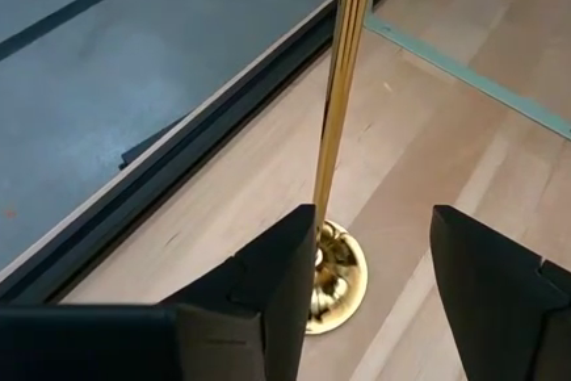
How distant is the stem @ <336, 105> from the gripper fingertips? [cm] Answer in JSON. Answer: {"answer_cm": 3.2}
